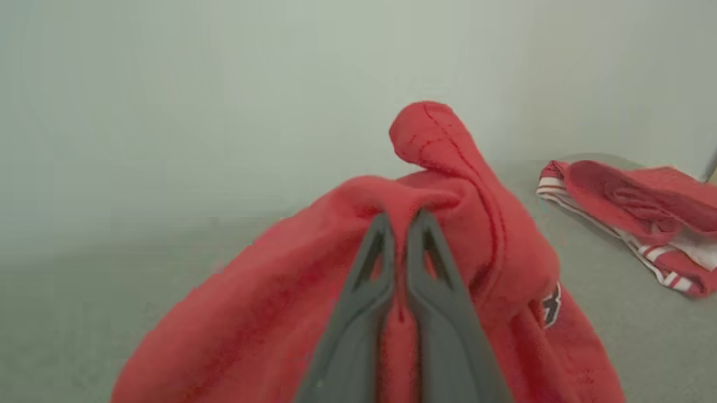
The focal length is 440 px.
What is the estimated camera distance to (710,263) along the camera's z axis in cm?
31.9

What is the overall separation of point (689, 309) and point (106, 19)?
0.496m

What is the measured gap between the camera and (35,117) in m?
0.367

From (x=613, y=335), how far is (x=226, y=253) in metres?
0.255

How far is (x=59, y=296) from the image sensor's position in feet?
0.823

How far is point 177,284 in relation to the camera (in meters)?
0.266

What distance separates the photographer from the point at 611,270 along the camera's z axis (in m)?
0.316

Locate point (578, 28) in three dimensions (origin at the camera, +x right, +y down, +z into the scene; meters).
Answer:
(0.315, -0.248, 0.585)

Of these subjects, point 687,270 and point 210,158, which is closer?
point 687,270

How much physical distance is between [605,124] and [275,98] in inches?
23.36

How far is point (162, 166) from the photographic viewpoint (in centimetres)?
43.6

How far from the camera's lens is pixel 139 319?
0.239 metres

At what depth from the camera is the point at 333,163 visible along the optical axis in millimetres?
521

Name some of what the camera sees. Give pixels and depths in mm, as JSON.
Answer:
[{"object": "wall", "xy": [93, 9], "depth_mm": 344}]

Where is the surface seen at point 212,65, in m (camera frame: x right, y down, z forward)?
(-0.136, -0.126, 0.406)

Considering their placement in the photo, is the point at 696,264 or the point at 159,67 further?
the point at 159,67

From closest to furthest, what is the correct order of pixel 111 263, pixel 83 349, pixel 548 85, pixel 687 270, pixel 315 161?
1. pixel 83 349
2. pixel 111 263
3. pixel 687 270
4. pixel 315 161
5. pixel 548 85

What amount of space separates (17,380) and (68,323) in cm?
3.5
